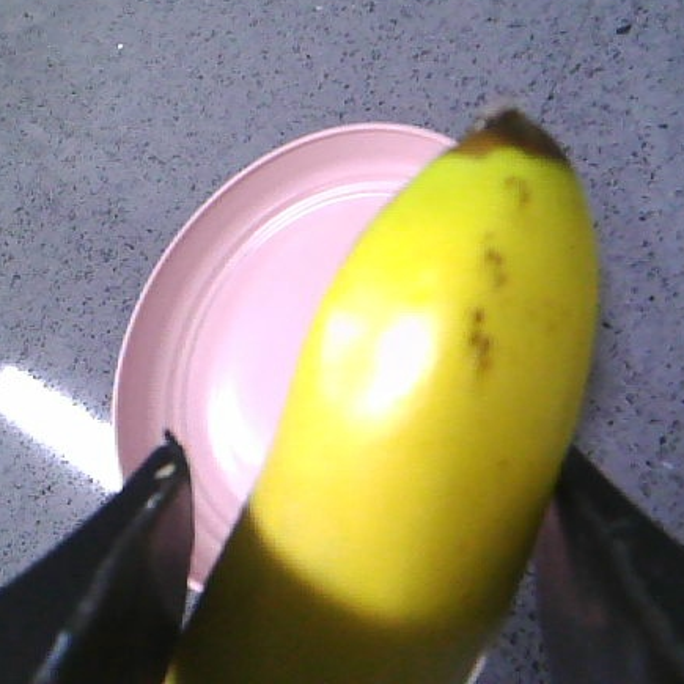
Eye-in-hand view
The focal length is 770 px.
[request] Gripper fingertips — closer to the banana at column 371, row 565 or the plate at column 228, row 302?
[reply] The banana.
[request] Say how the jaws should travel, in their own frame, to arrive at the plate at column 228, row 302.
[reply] 5.6 cm left; 6.0 cm down; 23.6 cm forward.
